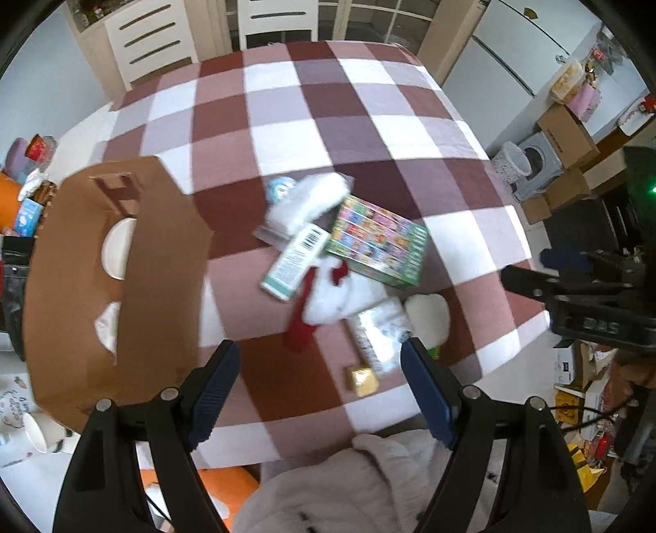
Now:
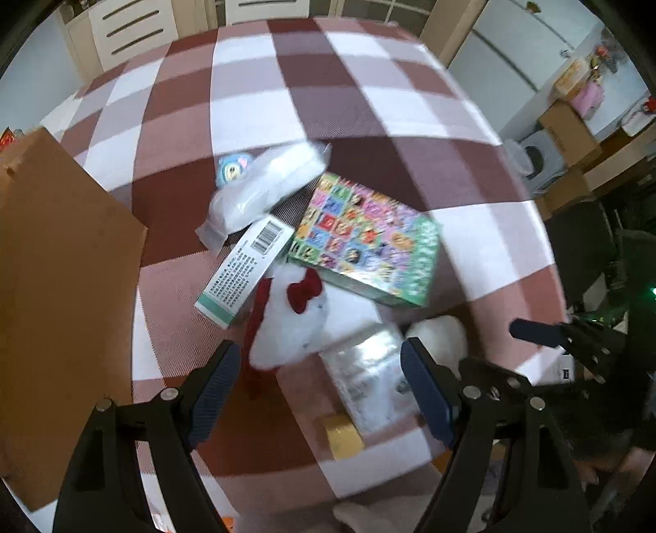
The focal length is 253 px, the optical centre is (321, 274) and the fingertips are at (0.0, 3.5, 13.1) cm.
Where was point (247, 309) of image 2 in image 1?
[299, 286]
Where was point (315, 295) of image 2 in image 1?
[344, 277]
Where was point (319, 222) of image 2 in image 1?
[345, 229]
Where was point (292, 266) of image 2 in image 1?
[329, 258]
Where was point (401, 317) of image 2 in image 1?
[401, 293]
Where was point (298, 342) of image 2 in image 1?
[334, 308]
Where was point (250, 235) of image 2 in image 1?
[300, 238]
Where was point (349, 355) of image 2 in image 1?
[367, 318]
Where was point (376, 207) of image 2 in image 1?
[383, 218]
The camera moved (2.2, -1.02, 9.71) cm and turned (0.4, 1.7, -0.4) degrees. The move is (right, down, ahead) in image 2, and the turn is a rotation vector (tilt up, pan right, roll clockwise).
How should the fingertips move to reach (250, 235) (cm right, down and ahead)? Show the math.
Same point in image 1: (300, 238)
Lens distortion: small
Corrected for the turn = (300, 238) rotated by (-0.4, -1.7, 0.4) degrees = (293, 240)
Parallax in x = 293 - 250 = 43 px
Pixels from centre = 293 - 321 = -28 px
Depth = (focal length * move right - pixels from centre * move ahead) / parallax = (253 * 2.2 - (-28) * 9.71) / 43 = (556.6 - (-271.88)) / 43 = 828.48 / 43 = 19.3 cm
Right of the camera: about -5.6 cm
Down from the camera: about -3.1 cm
From the fingertips = (right, down, depth) - fingertips = (-5.6, -3.1, 19.3) - (0.0, 3.5, 13.1) = (-5.6, -6.6, 6.2) cm
Is that point where the fingertips would close? no
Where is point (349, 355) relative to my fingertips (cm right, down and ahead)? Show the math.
Same point in image 1: (367, 318)
Lens distortion: too large to triangulate
Depth by eye: about 17.6 cm
Right of the camera: about 2.0 cm
Down from the camera: about 5.8 cm
From the fingertips = (right, down, depth) - fingertips = (2.0, 5.8, 17.6) - (0.0, 3.5, 13.1) = (2.0, 2.3, 4.5) cm
Is that point where the fingertips would close? no
